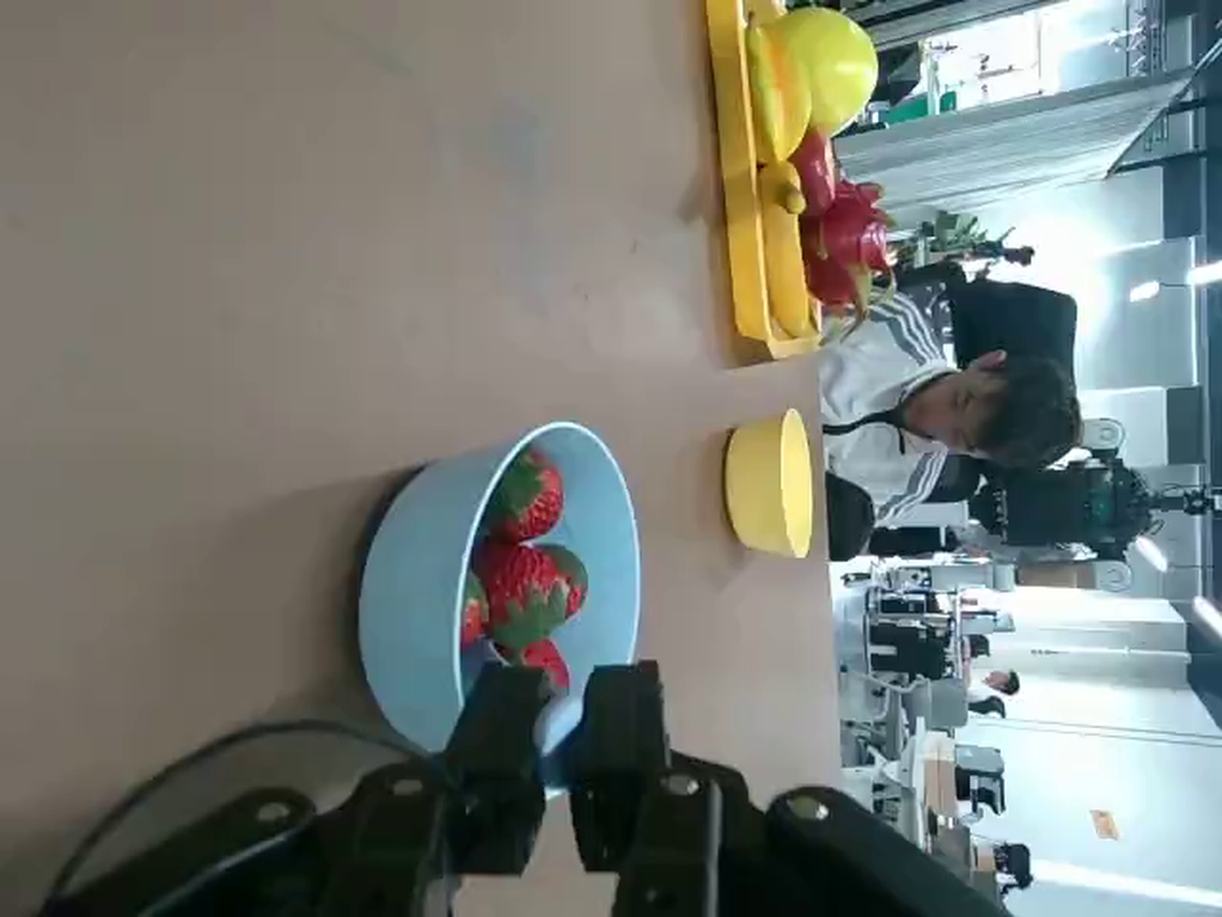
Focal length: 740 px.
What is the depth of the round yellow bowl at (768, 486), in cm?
56.3
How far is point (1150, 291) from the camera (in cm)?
559.6
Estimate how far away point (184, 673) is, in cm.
17.2
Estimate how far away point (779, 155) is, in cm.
59.2
